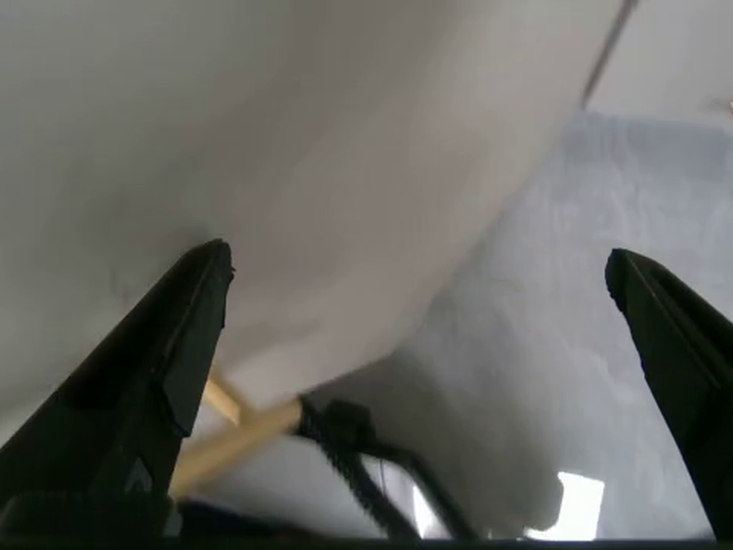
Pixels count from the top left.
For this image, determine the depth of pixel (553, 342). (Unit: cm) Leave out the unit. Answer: 66.8
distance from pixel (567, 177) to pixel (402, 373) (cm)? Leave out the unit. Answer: 35.8
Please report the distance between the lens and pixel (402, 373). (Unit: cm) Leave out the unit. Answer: 71.7
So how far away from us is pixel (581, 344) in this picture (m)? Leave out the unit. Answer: 0.660
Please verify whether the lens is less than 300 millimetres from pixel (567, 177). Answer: No
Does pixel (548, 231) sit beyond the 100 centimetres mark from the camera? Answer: No
